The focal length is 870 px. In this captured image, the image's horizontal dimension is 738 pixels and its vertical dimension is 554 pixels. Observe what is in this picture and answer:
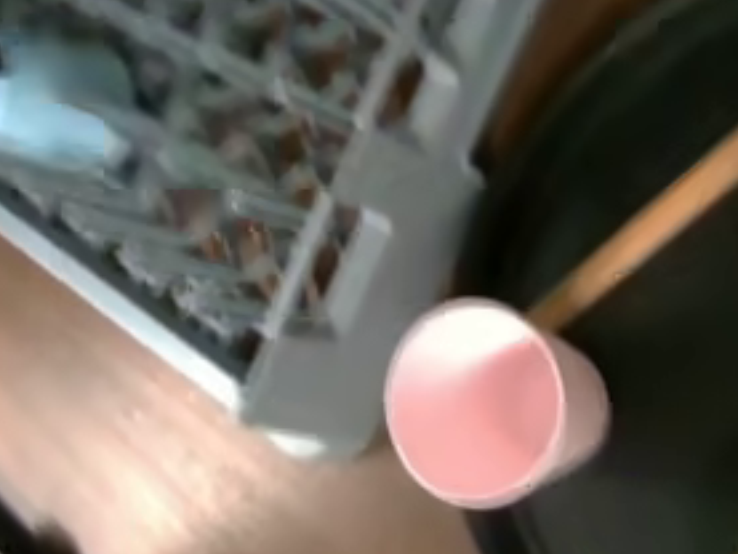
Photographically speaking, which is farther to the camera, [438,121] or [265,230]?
[265,230]

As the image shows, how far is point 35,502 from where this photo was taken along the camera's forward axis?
1.985 feet

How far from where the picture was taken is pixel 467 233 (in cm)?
42.0

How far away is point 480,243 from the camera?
415mm

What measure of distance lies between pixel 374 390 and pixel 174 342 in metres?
0.133

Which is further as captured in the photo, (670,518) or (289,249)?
(289,249)

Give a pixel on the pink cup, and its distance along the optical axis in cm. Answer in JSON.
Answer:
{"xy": [494, 403], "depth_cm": 36.3}

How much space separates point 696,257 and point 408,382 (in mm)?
141

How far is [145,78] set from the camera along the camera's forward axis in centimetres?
57.9

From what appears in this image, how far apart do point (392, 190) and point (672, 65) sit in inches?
5.58

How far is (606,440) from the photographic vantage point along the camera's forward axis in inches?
15.09

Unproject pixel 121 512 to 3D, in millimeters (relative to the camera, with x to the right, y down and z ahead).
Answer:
(-156, 150, 555)

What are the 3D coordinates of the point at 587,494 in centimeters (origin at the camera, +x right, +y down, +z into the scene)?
(10.0, 9.9, 38.4)

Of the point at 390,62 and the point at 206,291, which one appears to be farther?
the point at 206,291

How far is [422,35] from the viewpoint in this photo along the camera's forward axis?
372mm

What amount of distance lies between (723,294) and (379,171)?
0.158 m

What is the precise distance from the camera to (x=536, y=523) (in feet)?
1.299

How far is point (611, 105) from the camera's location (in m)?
0.405
